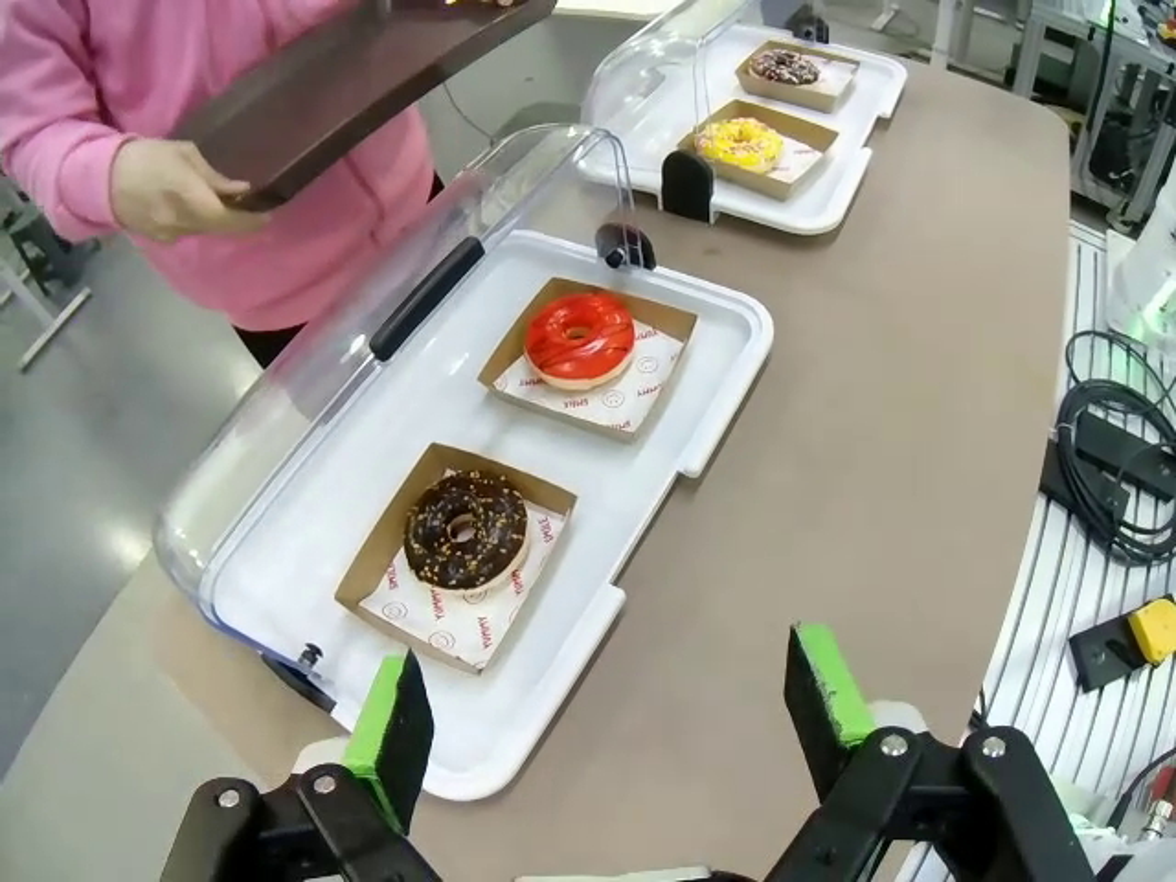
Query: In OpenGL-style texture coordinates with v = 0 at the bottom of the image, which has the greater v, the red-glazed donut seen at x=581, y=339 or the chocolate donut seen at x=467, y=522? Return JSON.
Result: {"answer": "the red-glazed donut"}
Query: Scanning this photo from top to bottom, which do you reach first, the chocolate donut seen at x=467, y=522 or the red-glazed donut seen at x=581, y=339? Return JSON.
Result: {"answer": "the red-glazed donut"}
